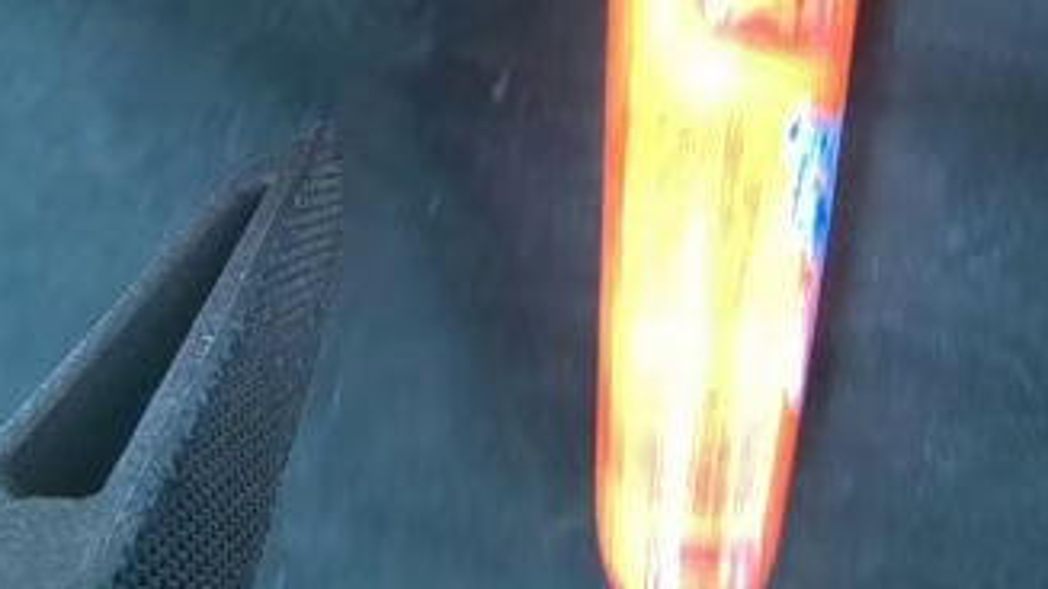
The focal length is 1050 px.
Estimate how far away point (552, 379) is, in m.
0.158
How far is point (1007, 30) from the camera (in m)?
0.135
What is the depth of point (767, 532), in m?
0.146
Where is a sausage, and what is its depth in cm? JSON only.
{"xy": [732, 123], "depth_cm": 11.5}
